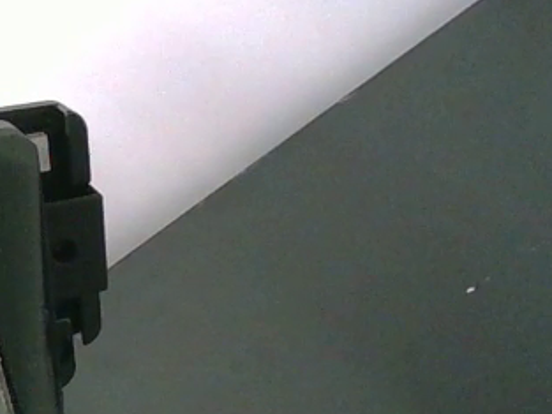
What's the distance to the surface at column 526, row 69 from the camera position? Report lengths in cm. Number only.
73.8

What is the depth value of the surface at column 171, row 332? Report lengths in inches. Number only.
25.0

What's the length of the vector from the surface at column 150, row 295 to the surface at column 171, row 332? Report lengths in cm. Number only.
5.7

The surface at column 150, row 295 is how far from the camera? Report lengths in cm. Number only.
67.8

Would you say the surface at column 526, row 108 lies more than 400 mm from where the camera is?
Yes

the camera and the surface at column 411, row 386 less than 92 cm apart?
Yes

